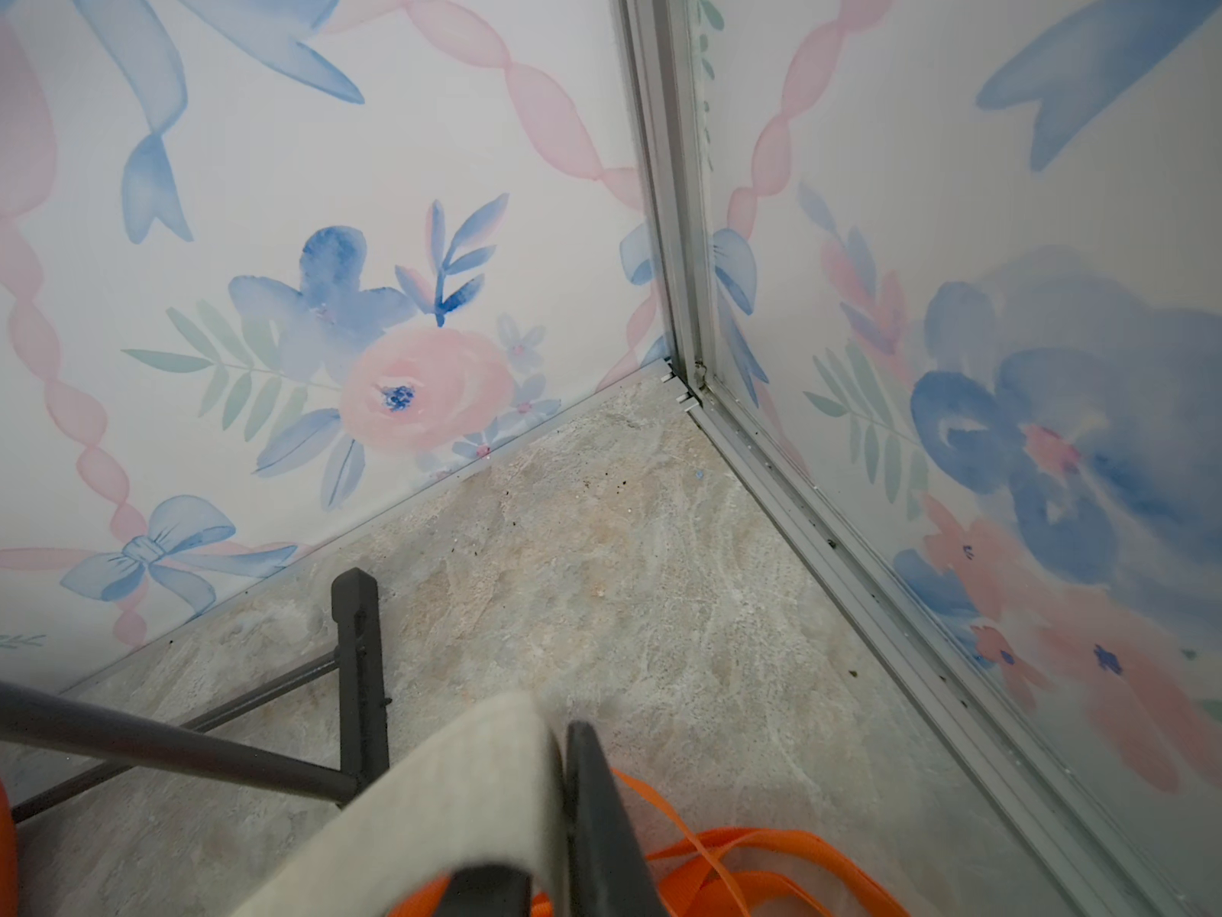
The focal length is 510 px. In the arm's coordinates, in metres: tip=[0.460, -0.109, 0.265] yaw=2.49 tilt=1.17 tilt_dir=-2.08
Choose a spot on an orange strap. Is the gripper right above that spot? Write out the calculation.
Orange strap: at (701, 889)
Where the gripper would land: (692, 852)
Gap right in the image ≈ 0.003 m
Gap up in the image ≈ -0.014 m
Image right, in the arm's axes = (cos(yaw), sin(yaw)) = (cos(2.49), sin(2.49)) = (-0.795, 0.606)
Image up, in the arm's axes = (-sin(yaw), cos(yaw)) = (-0.606, -0.795)
Move = gap right × image right + gap up × image up = 0.003 × (-0.795, 0.606) + (-0.014) × (-0.606, -0.795) = (0.006, 0.013) m
Target = tip + move = (0.460, -0.109) + (0.006, 0.013) = (0.466, -0.096) m
Distance to move = √(0.006² + 0.013²) = 0.014 m
Lined up (within 0.02 m)? 0.014 < 0.02, so yes
